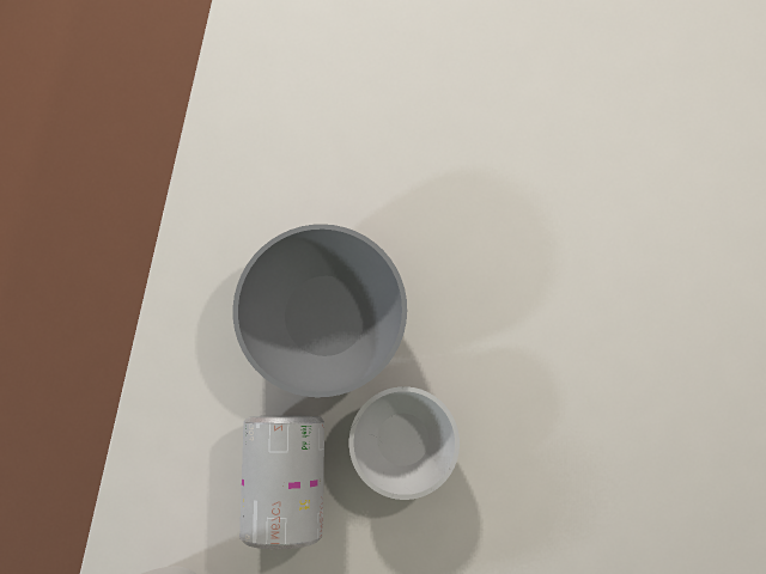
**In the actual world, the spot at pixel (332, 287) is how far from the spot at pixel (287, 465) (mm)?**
182

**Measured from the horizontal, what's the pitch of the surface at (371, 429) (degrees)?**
51

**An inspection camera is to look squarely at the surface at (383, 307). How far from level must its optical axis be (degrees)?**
41

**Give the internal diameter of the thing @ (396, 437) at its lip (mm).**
92

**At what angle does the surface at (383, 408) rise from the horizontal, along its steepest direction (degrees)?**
56

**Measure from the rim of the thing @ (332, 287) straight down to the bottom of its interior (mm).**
55

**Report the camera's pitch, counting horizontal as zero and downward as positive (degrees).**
81

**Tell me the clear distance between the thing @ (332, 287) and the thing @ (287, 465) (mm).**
19

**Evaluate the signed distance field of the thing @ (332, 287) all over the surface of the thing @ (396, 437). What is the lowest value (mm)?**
16

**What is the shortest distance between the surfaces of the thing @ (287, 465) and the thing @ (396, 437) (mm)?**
23

